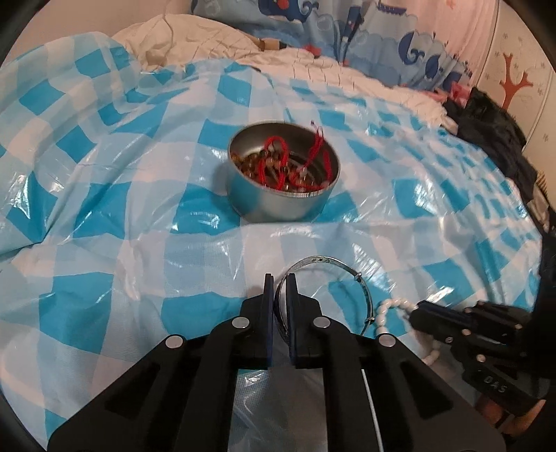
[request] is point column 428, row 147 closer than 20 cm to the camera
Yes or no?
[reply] no
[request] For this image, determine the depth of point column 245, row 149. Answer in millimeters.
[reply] around 192 mm
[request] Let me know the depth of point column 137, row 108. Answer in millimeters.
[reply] around 271 mm
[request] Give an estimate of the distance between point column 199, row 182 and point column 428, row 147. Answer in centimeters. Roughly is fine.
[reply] around 40 cm
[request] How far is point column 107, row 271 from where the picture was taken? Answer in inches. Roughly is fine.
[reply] around 4 in
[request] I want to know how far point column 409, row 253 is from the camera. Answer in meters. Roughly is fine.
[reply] around 0.18 m
